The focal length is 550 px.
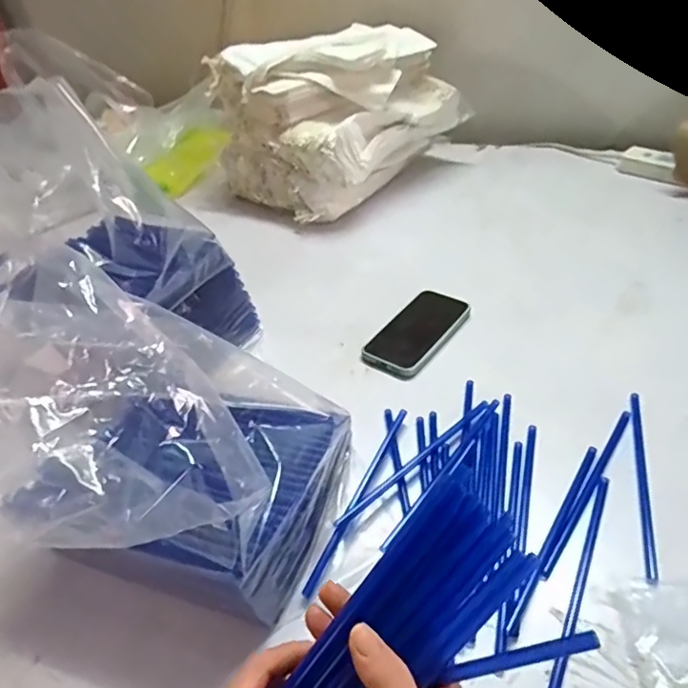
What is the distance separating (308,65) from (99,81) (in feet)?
1.900

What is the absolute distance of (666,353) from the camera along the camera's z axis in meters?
0.659

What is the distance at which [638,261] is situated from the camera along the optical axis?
34.47 inches

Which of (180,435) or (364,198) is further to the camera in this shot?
(364,198)

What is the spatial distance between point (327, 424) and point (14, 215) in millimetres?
510

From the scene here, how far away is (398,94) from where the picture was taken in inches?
41.96

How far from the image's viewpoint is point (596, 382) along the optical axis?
62.8 centimetres

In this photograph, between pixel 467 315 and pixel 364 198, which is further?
pixel 364 198

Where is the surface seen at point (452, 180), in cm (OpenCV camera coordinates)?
(20.6, -31.2, 105.6)

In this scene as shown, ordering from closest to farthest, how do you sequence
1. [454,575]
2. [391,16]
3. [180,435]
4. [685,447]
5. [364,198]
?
[454,575]
[180,435]
[685,447]
[364,198]
[391,16]

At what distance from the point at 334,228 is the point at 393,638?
2.489 ft

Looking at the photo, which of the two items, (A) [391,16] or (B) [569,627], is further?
(A) [391,16]

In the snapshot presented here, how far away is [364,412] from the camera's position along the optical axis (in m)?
0.623

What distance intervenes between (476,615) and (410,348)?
0.408m

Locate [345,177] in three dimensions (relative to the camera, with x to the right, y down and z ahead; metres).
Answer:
(0.002, -0.273, 0.909)

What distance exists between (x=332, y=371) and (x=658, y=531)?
377 mm

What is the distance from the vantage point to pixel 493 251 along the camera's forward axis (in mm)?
865

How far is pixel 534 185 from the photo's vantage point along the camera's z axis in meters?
1.004

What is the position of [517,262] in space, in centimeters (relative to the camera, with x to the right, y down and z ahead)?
(26.3, -12.3, 83.8)

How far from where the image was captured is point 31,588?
0.476 meters

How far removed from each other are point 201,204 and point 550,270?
666 millimetres

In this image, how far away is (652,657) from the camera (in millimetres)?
408

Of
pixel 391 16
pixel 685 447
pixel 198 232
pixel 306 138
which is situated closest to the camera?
pixel 685 447
